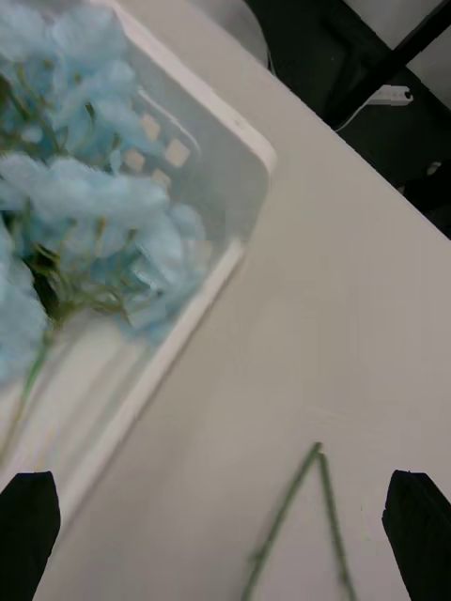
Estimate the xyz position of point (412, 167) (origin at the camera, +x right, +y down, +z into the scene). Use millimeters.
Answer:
(862, -608, 1664)

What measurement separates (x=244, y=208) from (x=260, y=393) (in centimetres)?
16.7

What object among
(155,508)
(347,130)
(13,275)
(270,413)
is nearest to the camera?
(13,275)

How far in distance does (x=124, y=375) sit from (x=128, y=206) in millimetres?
134

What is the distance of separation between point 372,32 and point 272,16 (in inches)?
19.74

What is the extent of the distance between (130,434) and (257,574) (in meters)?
0.164

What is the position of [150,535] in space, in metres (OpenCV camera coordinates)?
(-0.056, 0.180, 0.279)

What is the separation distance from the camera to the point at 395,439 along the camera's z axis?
1.273 feet

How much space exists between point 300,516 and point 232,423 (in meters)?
0.108

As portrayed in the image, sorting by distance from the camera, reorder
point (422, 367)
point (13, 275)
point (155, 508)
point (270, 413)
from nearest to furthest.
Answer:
1. point (13, 275)
2. point (155, 508)
3. point (270, 413)
4. point (422, 367)

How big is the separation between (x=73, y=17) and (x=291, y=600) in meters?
0.453

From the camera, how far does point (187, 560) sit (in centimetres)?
28.7

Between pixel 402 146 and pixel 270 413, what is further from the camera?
pixel 402 146

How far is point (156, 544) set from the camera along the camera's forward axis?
11.02 inches

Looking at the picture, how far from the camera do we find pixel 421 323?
0.433 meters

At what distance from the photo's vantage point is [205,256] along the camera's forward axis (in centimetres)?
31.2

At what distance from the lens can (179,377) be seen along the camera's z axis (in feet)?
1.015

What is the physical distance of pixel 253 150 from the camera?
22.9 centimetres

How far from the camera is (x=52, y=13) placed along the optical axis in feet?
0.709

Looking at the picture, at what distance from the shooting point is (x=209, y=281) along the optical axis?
0.289 m

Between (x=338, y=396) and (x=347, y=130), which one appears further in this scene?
(x=347, y=130)

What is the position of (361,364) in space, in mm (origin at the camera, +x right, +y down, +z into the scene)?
(145, 68, 387)

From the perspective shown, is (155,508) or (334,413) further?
(334,413)
